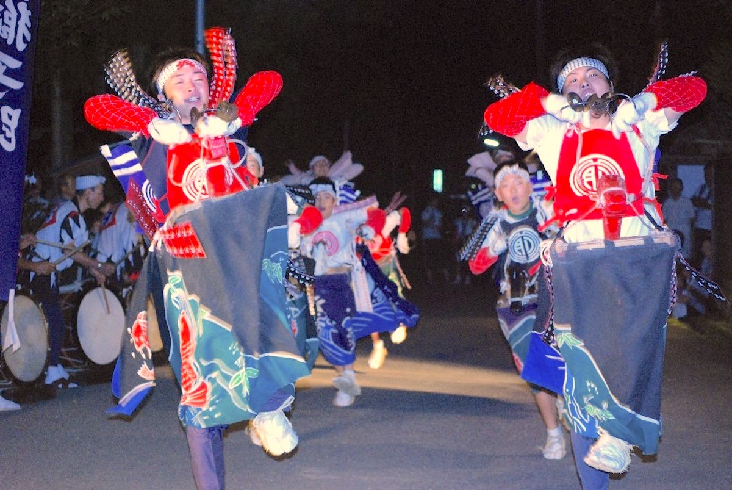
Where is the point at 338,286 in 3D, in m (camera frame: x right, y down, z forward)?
(-0.22, 0.33, 8.52)

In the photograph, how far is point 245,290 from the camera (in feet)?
14.4

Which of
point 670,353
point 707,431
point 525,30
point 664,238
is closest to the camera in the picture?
point 664,238

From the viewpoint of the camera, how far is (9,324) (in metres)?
7.45

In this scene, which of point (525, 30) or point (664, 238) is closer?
point (664, 238)

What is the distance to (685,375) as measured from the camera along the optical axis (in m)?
9.49

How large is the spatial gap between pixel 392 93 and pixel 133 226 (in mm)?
26623

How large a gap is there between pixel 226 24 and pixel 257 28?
0.73 m

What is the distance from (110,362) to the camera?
32.1ft

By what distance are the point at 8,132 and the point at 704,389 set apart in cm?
575

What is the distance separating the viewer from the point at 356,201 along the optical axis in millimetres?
8961

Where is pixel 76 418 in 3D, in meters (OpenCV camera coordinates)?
(-2.14, 1.28, 7.82)

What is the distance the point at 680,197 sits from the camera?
14742 mm

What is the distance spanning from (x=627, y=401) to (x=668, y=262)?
587 millimetres

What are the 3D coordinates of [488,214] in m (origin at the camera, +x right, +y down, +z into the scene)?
(0.76, -0.19, 6.55)

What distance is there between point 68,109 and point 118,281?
4685 millimetres

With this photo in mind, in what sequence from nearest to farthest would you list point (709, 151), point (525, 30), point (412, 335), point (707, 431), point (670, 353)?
1. point (707, 431)
2. point (670, 353)
3. point (412, 335)
4. point (709, 151)
5. point (525, 30)

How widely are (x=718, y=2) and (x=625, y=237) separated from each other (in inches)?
345

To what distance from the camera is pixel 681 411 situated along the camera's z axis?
7.74m

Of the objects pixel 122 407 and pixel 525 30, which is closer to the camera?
pixel 122 407

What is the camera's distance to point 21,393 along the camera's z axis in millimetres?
8812

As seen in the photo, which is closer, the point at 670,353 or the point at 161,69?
the point at 161,69

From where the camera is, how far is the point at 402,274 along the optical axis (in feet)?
38.4
